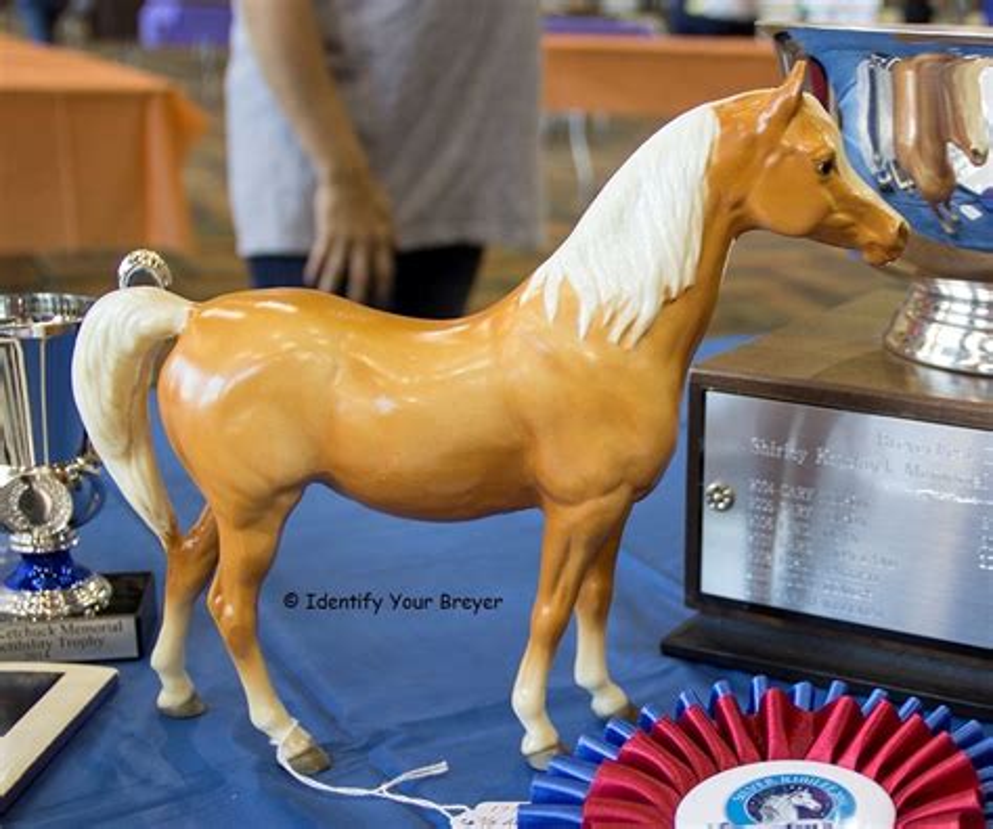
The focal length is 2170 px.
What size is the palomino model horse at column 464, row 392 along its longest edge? about 262 mm
